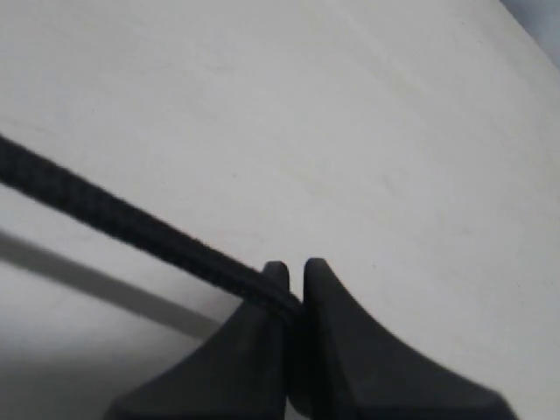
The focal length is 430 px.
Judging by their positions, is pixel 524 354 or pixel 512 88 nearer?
pixel 524 354

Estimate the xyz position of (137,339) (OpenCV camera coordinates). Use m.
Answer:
(-0.038, 0.039, 0.116)

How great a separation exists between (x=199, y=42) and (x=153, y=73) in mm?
24

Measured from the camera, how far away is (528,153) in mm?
308

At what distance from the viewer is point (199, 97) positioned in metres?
0.15

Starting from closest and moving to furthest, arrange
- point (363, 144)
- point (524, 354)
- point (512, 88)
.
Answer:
1. point (363, 144)
2. point (524, 354)
3. point (512, 88)

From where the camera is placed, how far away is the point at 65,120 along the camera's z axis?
0.12 m

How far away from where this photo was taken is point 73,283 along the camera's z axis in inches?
4.37

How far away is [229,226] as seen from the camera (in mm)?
143

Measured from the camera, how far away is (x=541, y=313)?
0.839 feet

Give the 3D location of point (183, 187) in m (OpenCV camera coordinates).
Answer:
(-0.030, -0.002, 0.137)

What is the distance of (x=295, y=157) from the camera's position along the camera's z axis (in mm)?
170

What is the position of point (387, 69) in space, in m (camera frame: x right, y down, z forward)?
(0.057, -0.065, 0.227)

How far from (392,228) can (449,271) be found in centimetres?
4.2

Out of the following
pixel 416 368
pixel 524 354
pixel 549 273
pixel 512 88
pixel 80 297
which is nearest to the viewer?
pixel 416 368

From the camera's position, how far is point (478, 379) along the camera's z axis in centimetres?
20.1

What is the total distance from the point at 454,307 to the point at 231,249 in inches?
4.86

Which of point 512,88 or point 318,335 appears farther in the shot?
point 512,88

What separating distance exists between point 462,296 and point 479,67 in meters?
0.17

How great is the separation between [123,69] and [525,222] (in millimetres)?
254

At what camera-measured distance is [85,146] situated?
0.12m

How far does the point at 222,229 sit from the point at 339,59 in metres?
0.11
